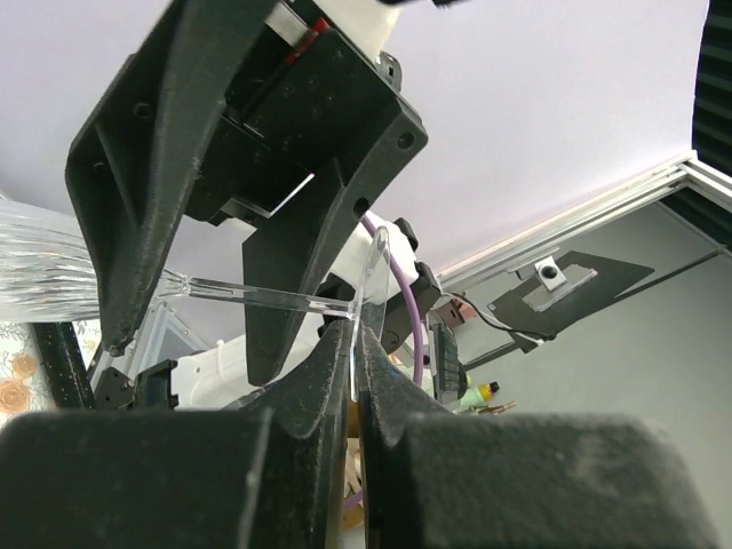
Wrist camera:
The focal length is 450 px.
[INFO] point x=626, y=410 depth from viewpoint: 2.529m
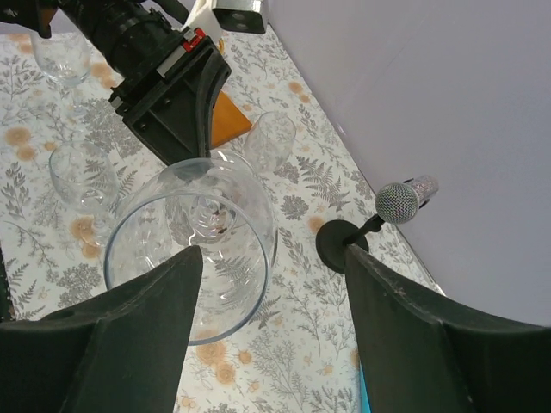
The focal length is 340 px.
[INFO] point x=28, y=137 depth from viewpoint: 0.599m
